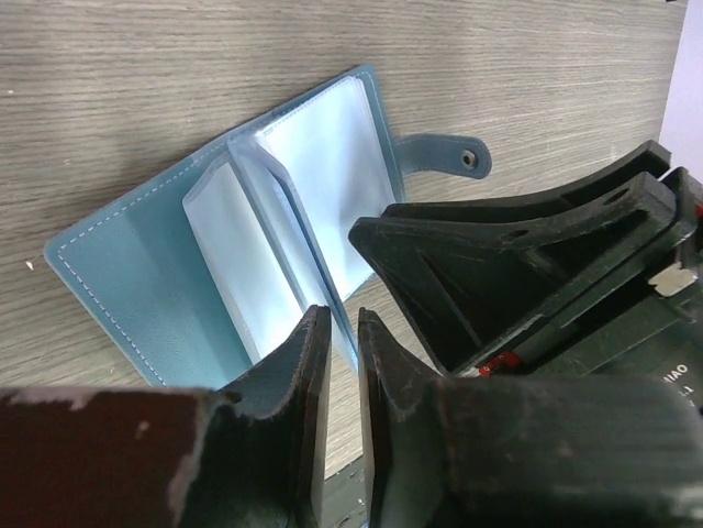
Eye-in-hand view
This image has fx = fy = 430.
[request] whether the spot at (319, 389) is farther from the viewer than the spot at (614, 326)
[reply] no
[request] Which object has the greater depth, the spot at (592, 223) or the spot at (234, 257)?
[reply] the spot at (234, 257)
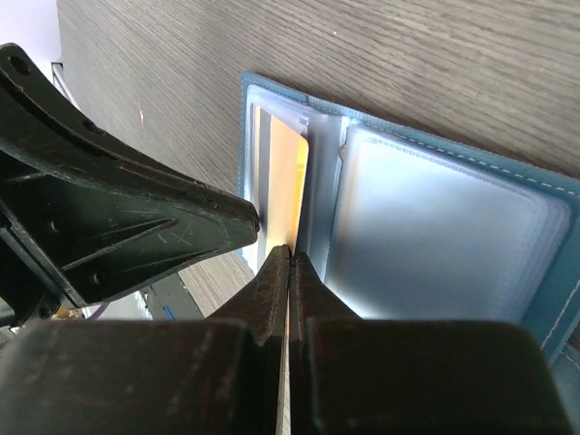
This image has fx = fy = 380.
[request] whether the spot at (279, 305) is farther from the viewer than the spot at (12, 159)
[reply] no
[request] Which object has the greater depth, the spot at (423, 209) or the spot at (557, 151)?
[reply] the spot at (423, 209)
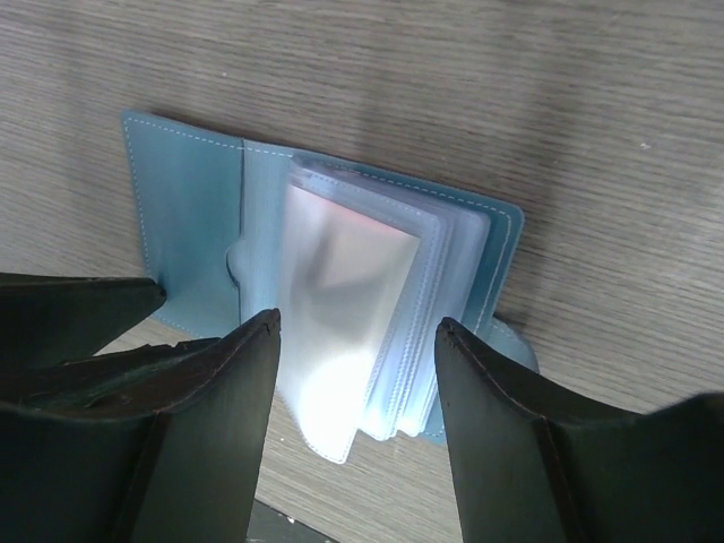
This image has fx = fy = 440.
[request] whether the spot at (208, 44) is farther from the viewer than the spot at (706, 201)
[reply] yes
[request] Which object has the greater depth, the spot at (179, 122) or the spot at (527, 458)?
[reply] the spot at (179, 122)
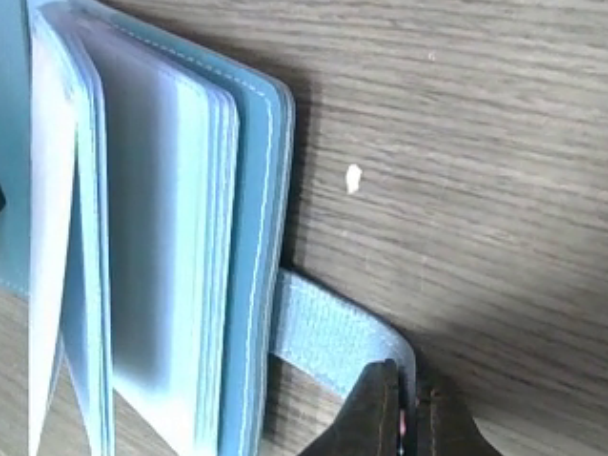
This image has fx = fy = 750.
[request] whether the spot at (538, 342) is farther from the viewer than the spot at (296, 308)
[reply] no
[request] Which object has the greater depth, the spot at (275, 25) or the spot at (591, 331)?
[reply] the spot at (275, 25)
